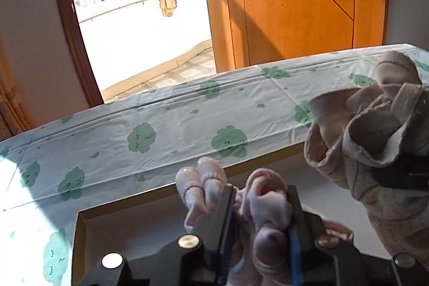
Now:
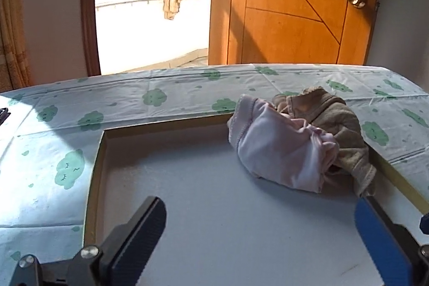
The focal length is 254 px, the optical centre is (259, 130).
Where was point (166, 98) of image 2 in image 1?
[155, 136]
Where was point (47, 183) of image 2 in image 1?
[37, 277]
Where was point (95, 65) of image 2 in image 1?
[91, 85]
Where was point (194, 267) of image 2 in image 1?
out of view
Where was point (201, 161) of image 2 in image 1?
hidden
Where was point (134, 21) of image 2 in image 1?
[132, 25]
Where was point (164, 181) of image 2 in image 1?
hidden
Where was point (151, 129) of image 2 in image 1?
[134, 201]
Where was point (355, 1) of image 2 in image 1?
out of view
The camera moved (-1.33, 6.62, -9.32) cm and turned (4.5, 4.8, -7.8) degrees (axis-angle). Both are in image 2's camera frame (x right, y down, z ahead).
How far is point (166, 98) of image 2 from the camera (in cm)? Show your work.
Match in image 1: (155, 136)
Lens distortion: too large to triangulate
Depth by eye ≈ 40.4 cm
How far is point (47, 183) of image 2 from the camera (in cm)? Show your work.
Match in image 1: (37, 277)
Lens distortion: too large to triangulate
Depth by eye ≈ 20.7 cm
